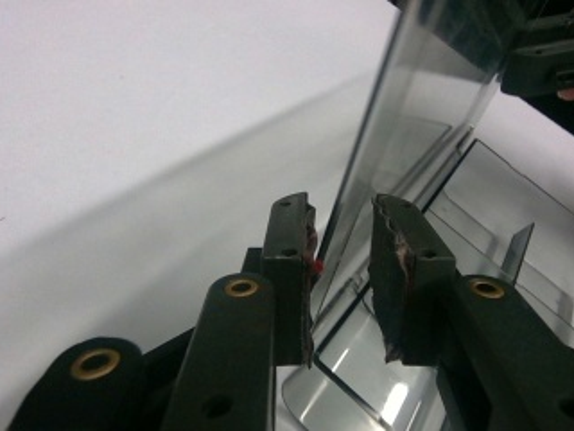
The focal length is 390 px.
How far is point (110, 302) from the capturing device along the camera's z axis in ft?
0.493

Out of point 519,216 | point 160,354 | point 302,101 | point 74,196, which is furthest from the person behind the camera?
point 302,101

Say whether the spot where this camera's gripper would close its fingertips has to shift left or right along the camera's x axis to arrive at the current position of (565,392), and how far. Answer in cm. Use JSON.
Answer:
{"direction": "right", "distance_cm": 2.0}

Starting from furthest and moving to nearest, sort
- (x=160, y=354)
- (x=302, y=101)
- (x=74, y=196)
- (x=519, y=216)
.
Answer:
(x=302, y=101)
(x=519, y=216)
(x=74, y=196)
(x=160, y=354)

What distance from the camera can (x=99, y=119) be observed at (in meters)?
0.202

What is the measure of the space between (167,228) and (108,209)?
26 mm

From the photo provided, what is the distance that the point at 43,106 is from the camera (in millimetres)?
195

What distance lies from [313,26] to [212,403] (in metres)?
0.356

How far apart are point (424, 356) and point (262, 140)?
0.578ft

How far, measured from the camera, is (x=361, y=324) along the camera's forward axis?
17.8cm

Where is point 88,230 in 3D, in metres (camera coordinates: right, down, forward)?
(-0.082, 0.006, 0.165)

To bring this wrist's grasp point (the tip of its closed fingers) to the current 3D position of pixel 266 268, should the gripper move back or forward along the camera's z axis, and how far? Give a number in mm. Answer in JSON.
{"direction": "back", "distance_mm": 36}

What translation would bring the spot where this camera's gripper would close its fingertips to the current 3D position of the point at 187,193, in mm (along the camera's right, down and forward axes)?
(-63, -18, 79)

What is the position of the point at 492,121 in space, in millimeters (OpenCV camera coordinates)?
(193, -88, 355)

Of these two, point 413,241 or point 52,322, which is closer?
point 413,241

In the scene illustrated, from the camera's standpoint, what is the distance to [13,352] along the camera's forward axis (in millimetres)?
131

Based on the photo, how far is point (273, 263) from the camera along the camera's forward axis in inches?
3.01

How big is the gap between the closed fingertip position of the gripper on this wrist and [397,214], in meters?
0.027

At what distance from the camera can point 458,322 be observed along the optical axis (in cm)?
6.4

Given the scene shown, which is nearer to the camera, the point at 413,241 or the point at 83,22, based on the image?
the point at 413,241

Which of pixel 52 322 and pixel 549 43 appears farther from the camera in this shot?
pixel 549 43

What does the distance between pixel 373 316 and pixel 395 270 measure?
0.365ft

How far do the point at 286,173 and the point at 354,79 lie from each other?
13.6 centimetres

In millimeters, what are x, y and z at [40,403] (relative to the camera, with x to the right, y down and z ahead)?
(-32, 24, 51)

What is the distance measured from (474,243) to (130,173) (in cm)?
20.3

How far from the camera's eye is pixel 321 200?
0.219m

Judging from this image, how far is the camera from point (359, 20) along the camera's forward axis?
39.1 centimetres
